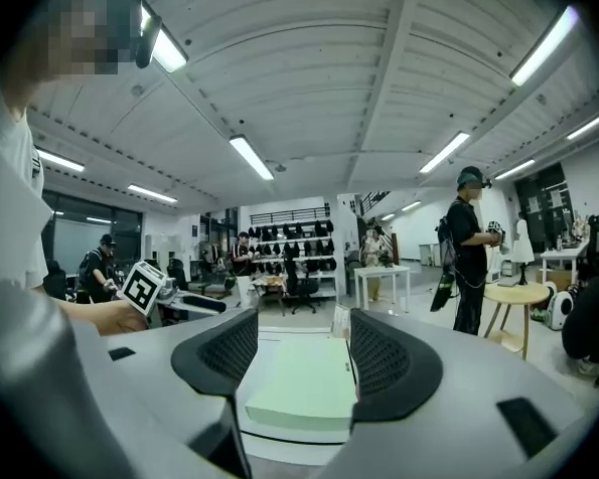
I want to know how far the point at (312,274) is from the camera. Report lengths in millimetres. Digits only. 3330
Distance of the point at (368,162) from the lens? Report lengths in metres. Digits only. 2.799
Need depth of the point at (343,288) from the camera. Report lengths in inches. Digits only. 138.9
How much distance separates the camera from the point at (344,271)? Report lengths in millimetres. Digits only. 3614
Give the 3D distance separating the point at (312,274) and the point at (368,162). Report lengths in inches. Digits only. 106.9
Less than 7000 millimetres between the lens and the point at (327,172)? yes
